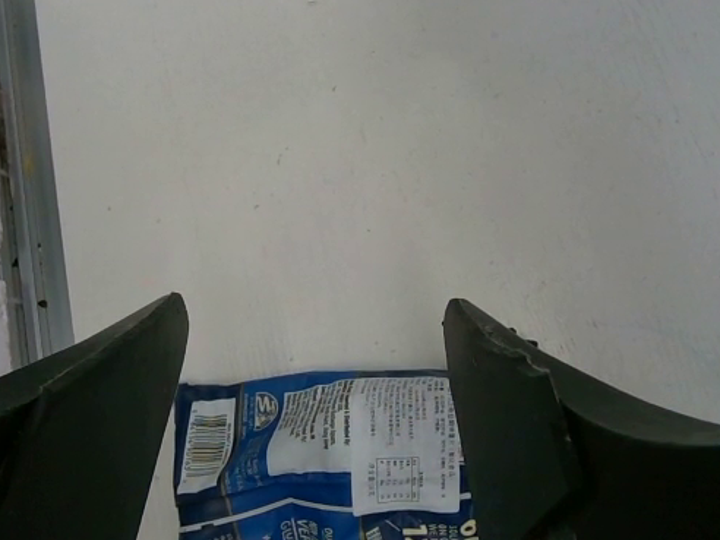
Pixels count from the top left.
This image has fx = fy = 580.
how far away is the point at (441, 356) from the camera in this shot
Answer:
31.6 centimeters.
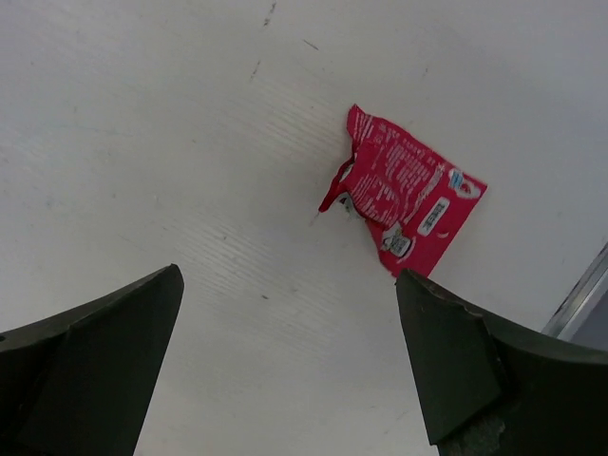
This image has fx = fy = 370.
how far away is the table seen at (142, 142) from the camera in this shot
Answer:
24.6 centimeters.
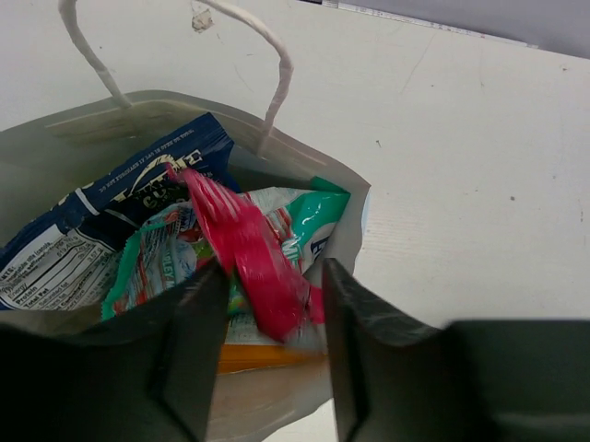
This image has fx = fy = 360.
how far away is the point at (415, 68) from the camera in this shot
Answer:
48.1 centimeters.
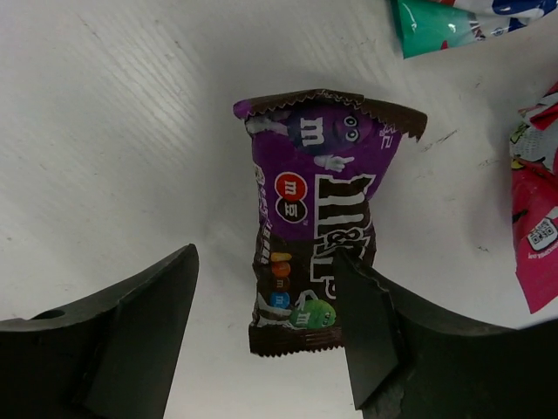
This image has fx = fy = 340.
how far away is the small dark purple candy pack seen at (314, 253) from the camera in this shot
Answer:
13.4 centimeters.
